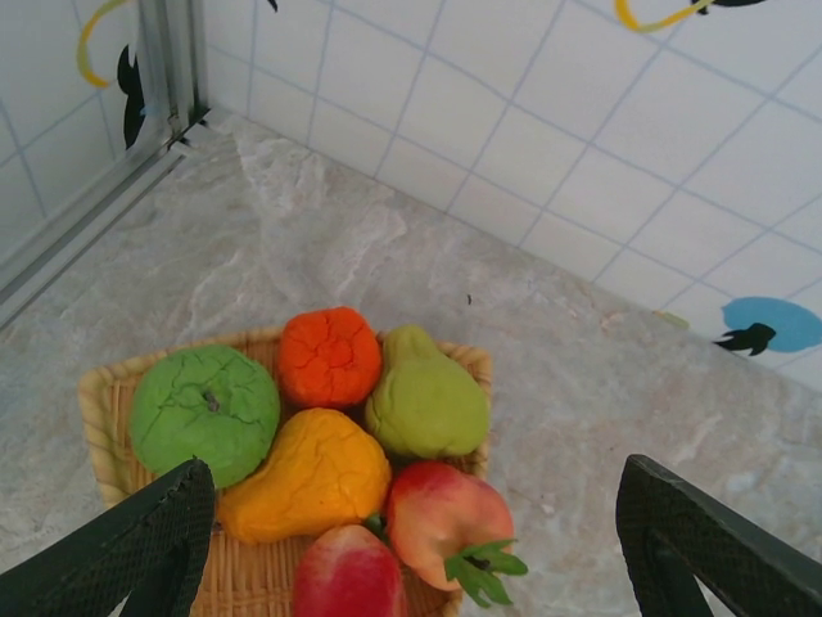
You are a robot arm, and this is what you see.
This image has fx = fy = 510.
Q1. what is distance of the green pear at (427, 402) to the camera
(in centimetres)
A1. 25.7

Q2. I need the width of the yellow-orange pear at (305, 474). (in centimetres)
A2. 4.9

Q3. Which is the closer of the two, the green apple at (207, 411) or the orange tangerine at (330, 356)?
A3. green apple

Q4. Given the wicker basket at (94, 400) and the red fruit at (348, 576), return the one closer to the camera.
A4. red fruit

